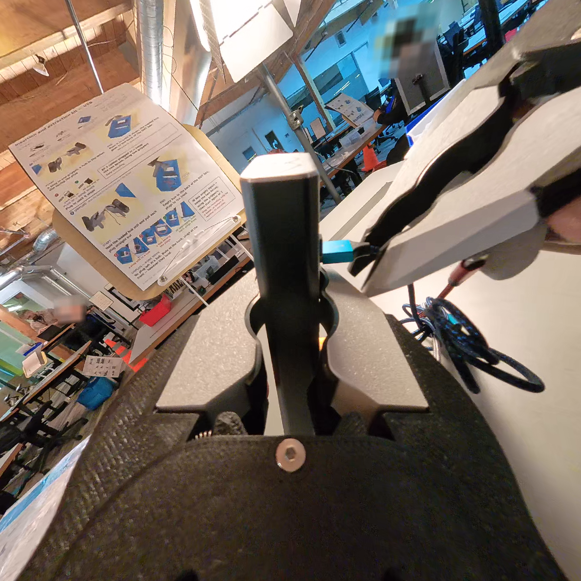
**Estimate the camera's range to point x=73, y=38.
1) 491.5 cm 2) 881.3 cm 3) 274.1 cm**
3)

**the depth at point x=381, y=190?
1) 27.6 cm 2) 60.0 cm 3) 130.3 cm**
2)

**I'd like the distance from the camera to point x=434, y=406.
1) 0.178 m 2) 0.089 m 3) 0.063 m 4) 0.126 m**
3)

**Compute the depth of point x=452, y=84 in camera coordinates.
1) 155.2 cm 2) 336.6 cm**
1)

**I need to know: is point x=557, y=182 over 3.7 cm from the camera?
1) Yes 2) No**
1)

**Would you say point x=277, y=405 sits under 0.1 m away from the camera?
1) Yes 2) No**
2)

